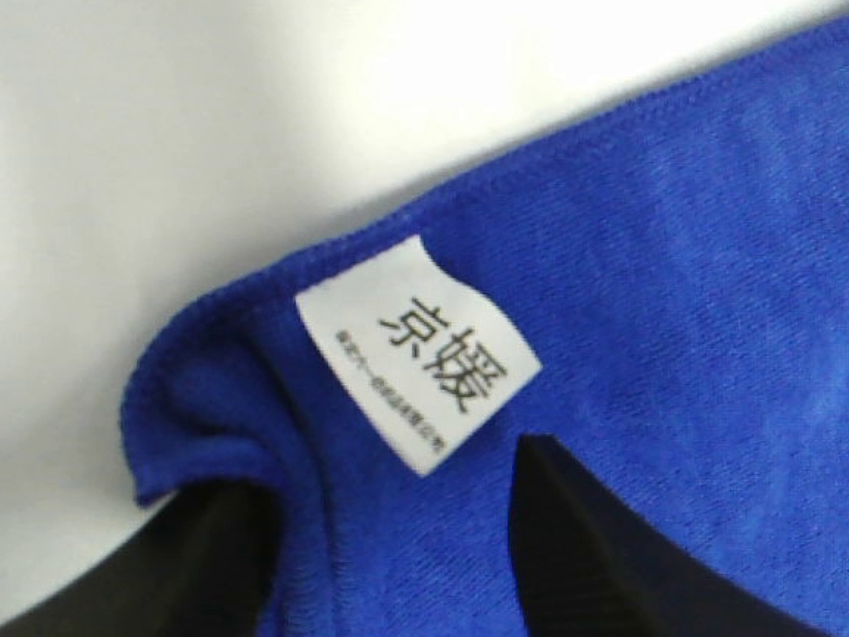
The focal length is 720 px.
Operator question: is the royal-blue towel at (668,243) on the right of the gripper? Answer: Yes.
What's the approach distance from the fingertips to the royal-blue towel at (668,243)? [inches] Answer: Approximately 1.3 in.
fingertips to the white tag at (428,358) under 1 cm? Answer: No.
